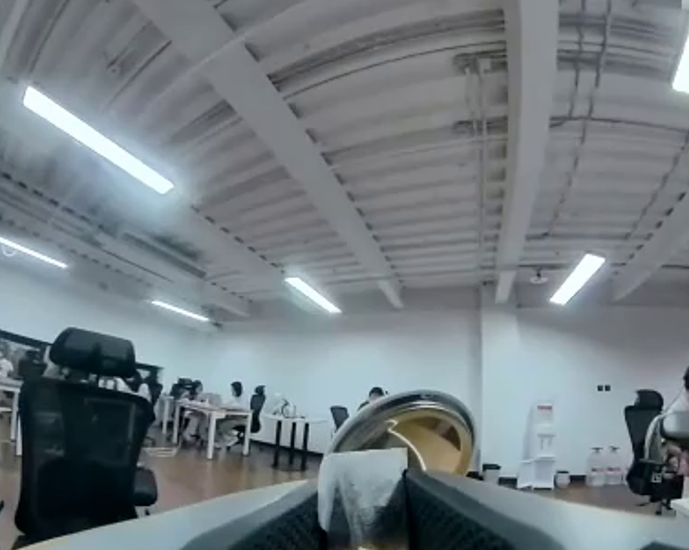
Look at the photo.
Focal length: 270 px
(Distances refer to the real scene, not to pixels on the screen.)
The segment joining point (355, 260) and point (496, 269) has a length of 1.9 m.
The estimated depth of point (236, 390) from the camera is 4.2 m.
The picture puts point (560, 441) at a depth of 2.7 m.
